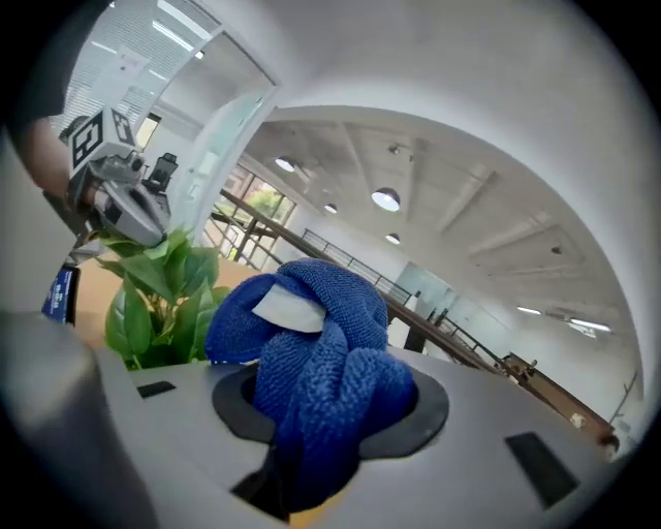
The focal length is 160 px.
### Which one is more distant from the lens: the spot at x=202, y=190 or the spot at x=436, y=194?
The spot at x=436, y=194.

### What distance is the spot at x=465, y=257 from the camera at?
Approximately 474 centimeters.

### What distance is there between the spot at x=202, y=190 and the spot at x=455, y=267?
Approximately 699 centimeters.

### Out of the spot at x=383, y=248 and the spot at x=452, y=214, which is closer in?
The spot at x=452, y=214.

### Along the viewing direction, how far away is the spot at x=455, y=267?
Approximately 487 centimeters.

